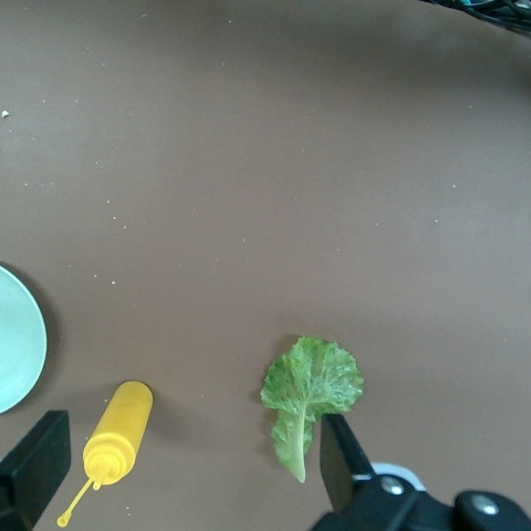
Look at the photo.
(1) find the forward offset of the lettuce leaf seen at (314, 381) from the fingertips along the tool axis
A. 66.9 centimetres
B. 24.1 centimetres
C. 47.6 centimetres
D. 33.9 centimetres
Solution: D
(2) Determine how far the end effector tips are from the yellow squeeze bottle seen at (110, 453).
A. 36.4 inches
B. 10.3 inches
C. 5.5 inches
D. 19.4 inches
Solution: B
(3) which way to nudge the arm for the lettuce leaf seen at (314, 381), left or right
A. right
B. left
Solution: A
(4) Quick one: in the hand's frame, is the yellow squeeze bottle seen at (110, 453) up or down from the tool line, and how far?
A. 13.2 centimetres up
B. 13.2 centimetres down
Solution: B
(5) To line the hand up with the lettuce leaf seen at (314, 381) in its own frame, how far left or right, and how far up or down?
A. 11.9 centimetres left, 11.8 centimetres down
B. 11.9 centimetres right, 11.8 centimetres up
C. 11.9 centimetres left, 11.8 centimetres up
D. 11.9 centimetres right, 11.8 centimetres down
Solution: D
